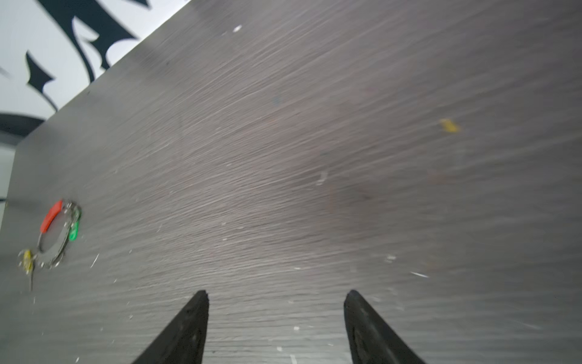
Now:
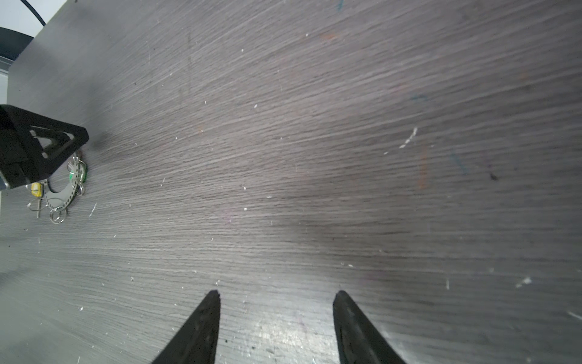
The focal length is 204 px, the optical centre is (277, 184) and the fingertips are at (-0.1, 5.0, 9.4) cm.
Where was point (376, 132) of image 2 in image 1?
[304, 176]
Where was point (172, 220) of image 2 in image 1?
[167, 258]
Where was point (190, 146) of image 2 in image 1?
[182, 197]
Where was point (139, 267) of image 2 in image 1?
[138, 305]
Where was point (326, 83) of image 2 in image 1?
[272, 148]
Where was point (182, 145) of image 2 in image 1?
[175, 197]
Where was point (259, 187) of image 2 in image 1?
[234, 221]
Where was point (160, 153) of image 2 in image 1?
[158, 205]
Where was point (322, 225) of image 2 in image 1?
[277, 242]
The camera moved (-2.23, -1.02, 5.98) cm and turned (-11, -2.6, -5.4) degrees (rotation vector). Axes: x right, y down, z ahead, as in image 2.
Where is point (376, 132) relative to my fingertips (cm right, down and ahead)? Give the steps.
In image 1: (304, 176)
Lens distortion: small
Corrected for the turn = (304, 176) rotated by (11, 2.6, 5.4) degrees = (317, 139)
Shift in x = 317 − 376 = -59 px
Pixels from centre = 317 − 277 = 40 px
Depth = (focal length × move right − pixels from centre × move ahead) ÷ shift = (204 × (-2.23) − 40 × 5.98) ÷ (-59) = (-454.92 − 239.2) ÷ (-59) = -694.12 ÷ (-59) = 11.8 cm
Right of the camera ≈ 5.8 cm
Down from the camera ≈ -2.8 cm
Offset = (right, down, depth) − fingertips = (5.8, -2.8, 11.8) − (-0.1, 5.0, 9.4) = (5.9, -7.8, 2.4) cm
Would closing now pinch that exact spot? no
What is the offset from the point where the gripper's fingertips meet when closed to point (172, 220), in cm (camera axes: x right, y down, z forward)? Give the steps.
In image 1: (167, 258)
Lens distortion: small, but non-square pixels can throw off triangulation
Depth by eye ≈ 18.7 cm
Right of the camera ≈ -9.7 cm
Down from the camera ≈ 3.1 cm
Offset = (right, down, depth) − fingertips = (-9.7, 3.1, 18.7) − (-0.1, 5.0, 9.4) = (-9.6, -1.9, 9.3) cm
Would closing now pinch that exact spot? no
